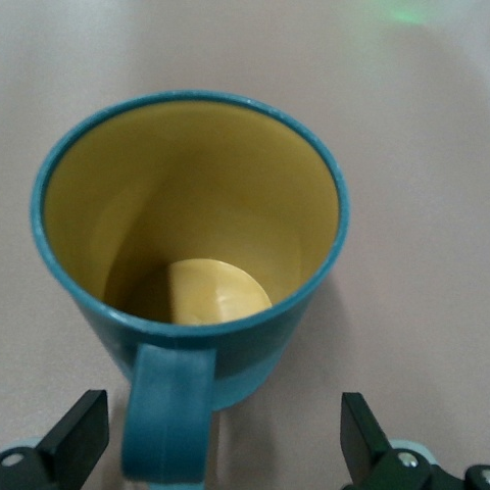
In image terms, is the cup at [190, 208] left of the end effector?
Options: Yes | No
Yes
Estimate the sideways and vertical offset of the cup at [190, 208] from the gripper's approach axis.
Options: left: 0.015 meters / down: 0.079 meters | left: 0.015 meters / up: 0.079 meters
left: 0.015 meters / up: 0.079 meters
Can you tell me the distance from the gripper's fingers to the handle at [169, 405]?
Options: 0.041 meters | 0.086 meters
0.086 meters
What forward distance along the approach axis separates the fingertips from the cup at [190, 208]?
0.005 meters
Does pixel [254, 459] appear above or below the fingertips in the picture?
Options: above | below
below
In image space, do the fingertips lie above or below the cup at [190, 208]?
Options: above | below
below
